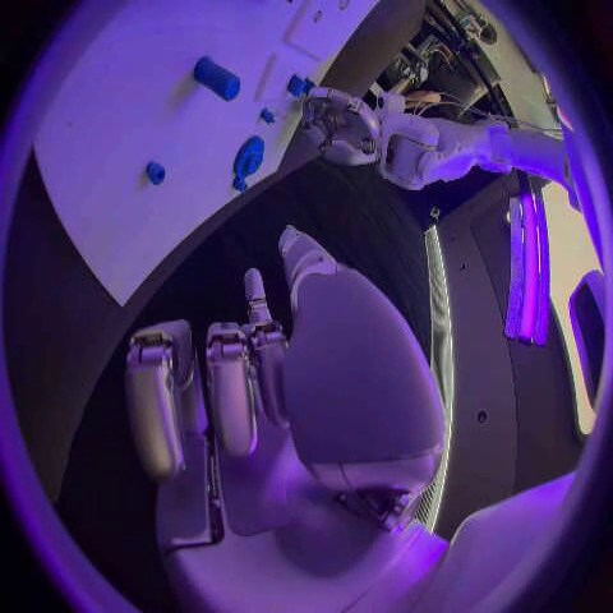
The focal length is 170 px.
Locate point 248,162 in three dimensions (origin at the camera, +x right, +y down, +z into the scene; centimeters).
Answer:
(-8.2, -17.8, 22.5)

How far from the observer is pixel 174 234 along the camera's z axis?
197 mm

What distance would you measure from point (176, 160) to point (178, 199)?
51mm

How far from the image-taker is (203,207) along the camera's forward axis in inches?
8.83

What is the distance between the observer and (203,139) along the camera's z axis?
13.4 centimetres

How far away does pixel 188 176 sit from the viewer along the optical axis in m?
0.153

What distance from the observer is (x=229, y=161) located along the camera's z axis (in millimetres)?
203

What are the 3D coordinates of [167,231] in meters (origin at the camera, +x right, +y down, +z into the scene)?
(-0.175, -0.079, 0.180)

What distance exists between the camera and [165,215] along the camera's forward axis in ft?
0.514

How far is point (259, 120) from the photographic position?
0.189 meters

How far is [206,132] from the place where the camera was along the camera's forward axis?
0.421ft

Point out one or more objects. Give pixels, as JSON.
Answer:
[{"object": "board", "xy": [153, 102]}]
